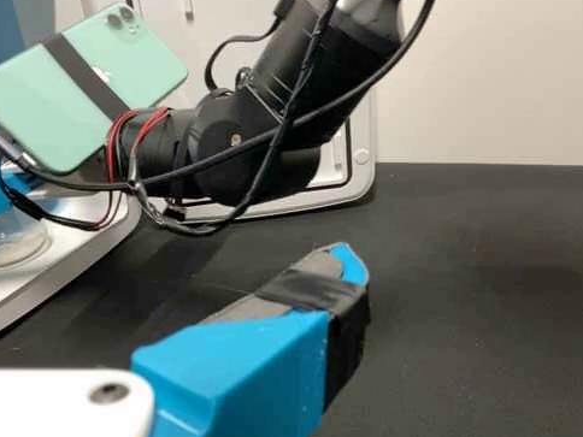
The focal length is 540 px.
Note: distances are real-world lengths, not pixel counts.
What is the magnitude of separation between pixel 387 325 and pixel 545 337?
10.3cm

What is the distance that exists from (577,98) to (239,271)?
17.60 inches

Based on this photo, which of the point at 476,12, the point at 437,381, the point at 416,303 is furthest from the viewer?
the point at 476,12

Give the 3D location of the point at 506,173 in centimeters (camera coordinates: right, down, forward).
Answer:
(25.3, -5.3, 65.7)

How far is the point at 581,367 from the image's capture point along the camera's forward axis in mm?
351

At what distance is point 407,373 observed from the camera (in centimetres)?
35.6

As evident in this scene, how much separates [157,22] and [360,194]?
278mm

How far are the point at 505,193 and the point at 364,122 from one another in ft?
0.574

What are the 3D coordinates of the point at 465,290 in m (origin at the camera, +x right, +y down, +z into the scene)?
(0.137, 0.057, 0.437)

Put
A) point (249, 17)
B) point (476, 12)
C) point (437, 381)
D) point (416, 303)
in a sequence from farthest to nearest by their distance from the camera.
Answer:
point (476, 12), point (249, 17), point (416, 303), point (437, 381)

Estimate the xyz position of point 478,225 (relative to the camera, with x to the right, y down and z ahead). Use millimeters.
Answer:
(182, 7, 541)

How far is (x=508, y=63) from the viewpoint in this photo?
25.48 inches

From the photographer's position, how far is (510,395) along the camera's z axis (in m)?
0.334

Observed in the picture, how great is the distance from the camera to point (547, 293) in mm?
428

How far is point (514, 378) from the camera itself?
34.6 centimetres

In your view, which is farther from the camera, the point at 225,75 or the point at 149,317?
the point at 225,75

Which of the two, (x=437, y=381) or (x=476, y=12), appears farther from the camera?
(x=476, y=12)

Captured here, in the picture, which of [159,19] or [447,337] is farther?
[159,19]

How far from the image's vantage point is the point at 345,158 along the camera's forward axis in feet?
1.921

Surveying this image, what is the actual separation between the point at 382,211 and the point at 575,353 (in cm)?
25.8

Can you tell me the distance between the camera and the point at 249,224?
585 millimetres

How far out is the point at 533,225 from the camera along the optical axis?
1.745ft
